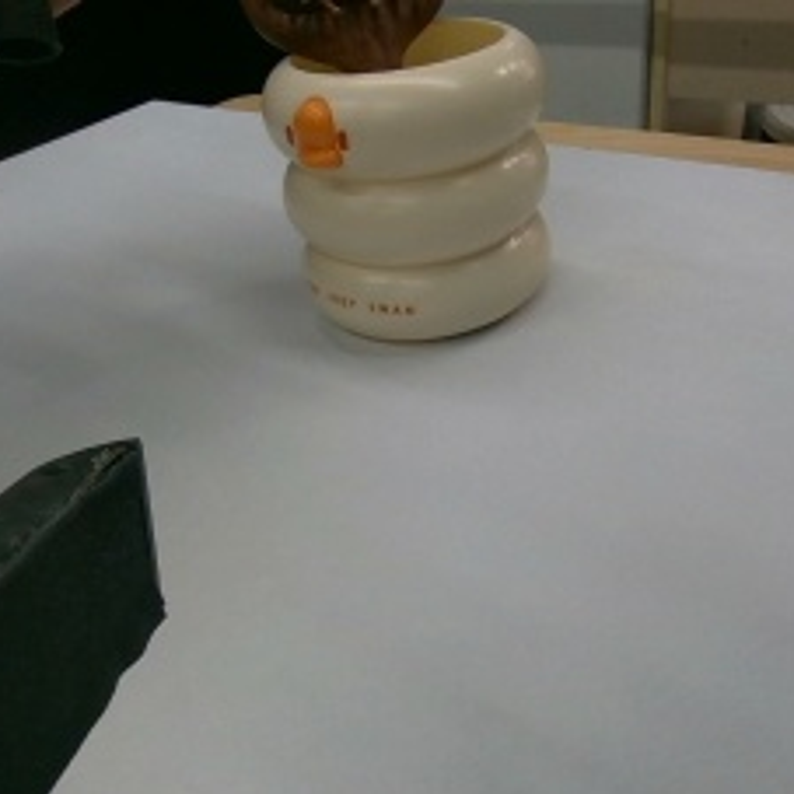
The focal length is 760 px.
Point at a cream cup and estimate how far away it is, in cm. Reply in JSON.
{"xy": [417, 176], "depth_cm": 25.6}
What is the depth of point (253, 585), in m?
0.211
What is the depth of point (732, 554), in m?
0.200
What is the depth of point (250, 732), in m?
0.176
